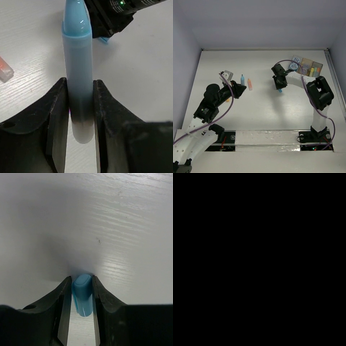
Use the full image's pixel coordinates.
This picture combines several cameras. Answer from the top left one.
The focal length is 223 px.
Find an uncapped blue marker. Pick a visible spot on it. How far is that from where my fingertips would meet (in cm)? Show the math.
Where the fingertips would meet: pixel (81, 83), depth ≈ 14.9 cm
Uncapped blue marker: pixel (78, 56), depth ≈ 10.7 cm
Ahead = object depth − fingertip depth = 10.7 − 14.9 = -4.2 cm
Right of the fingertips ≈ 0.0 cm
Down from the fingertips ≈ -1.7 cm
Distance = √(ahead² + right² + down²) = √((-4.2)² + 0.0² + (-1.7)²) = 4.5 cm
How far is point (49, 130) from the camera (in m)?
0.07
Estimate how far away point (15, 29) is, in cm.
42.7
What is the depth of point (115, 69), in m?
0.47
